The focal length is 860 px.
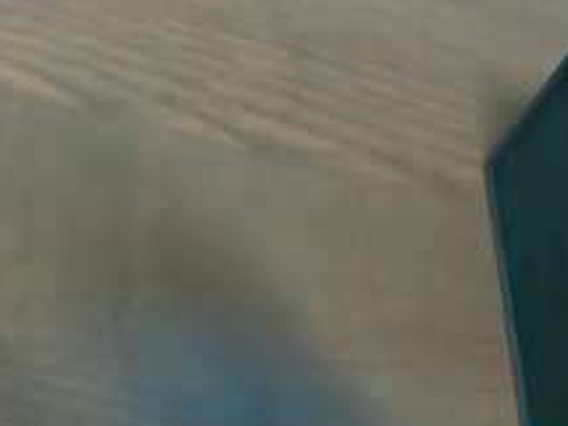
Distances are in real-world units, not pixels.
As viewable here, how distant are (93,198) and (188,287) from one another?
0.055 m

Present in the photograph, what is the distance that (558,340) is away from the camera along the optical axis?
0.339m

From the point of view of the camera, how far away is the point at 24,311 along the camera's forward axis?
1.020 ft

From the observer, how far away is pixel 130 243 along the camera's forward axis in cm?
34.2

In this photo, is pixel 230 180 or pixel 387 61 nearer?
pixel 230 180

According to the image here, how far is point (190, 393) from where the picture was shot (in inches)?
12.36

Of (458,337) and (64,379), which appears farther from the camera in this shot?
(458,337)

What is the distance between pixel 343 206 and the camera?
0.386 metres

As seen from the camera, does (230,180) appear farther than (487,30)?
No

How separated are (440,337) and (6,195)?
185 millimetres

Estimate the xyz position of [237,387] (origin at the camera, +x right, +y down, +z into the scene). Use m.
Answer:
(-0.018, 0.065, 0.321)

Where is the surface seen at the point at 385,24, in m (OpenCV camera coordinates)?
(0.052, -0.101, 0.468)

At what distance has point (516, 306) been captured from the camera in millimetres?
375

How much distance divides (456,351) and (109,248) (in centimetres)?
14.5

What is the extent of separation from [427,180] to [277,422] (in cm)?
14.7

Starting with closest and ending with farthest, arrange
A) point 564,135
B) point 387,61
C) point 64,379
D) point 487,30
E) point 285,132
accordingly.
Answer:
point 64,379, point 564,135, point 285,132, point 387,61, point 487,30

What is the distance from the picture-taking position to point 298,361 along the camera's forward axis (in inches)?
13.21

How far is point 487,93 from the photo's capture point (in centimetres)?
45.8

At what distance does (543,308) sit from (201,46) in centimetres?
19.4

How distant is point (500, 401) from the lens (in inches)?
13.94

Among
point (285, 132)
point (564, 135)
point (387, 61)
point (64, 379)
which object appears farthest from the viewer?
point (387, 61)

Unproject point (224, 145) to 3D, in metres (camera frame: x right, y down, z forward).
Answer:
(-0.028, -0.030, 0.386)

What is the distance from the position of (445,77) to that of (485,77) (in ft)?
0.076
